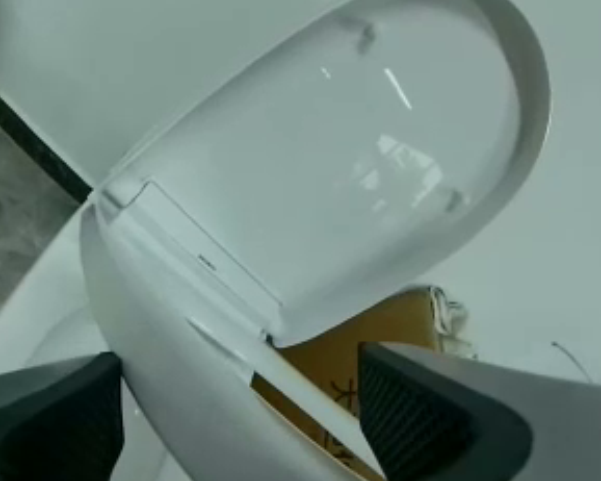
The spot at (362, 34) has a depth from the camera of 29.0 centimeters.
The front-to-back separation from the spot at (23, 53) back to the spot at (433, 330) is 30.3 centimeters.
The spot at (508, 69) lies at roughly 32.3 centimeters from the camera.
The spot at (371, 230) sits 44.7 centimeters from the camera.
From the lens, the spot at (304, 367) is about 84.8 centimeters away.
